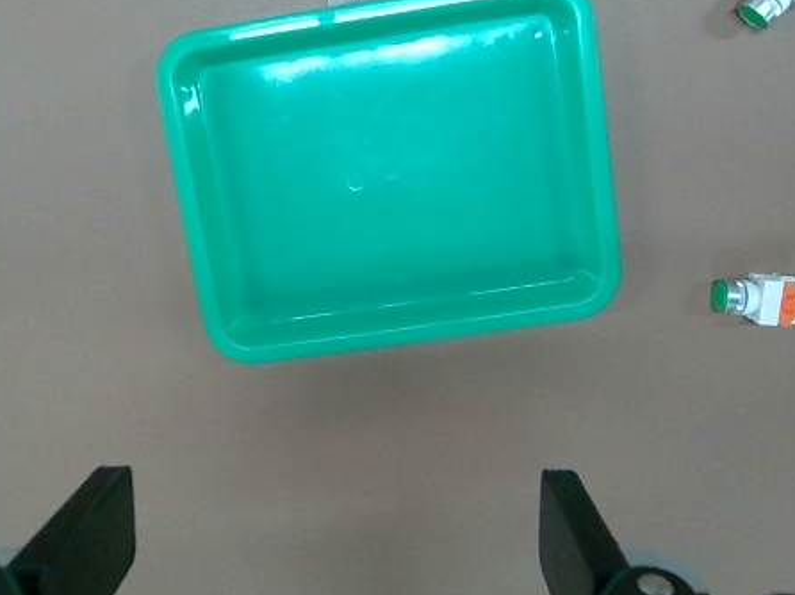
<question>Should a claim that the green tray at 186,91 takes up more space than the whitish-grey buttons at 765,301 be corrected?</question>
<answer>no</answer>
<question>For a product photo, which of the whitish-grey buttons at 765,301 or the green tray at 186,91 would fit in the smaller light tent?</question>
<answer>the whitish-grey buttons</answer>
